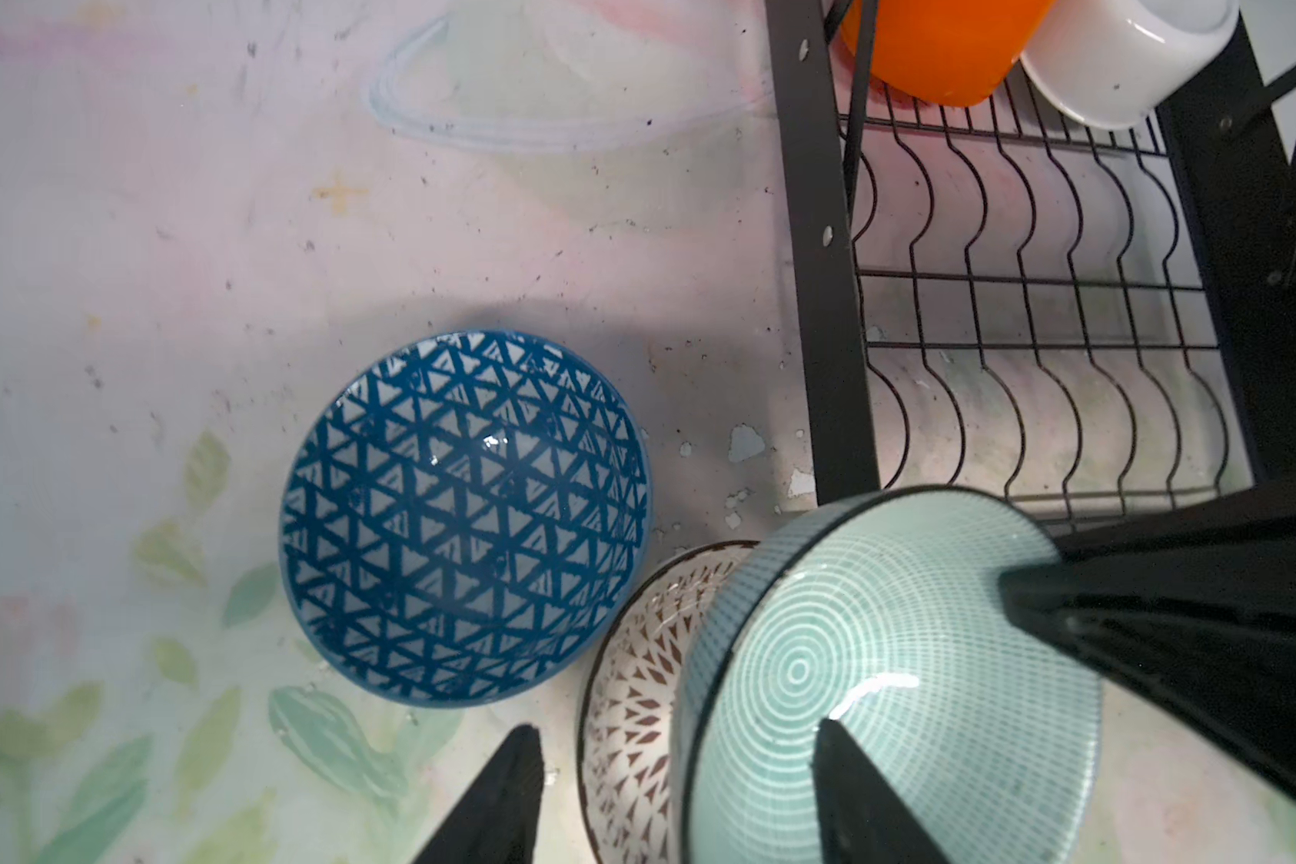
Input: How much jaw opening does the blue-patterned bowl at [469, 496] require?
Output: approx. 0.117 metres
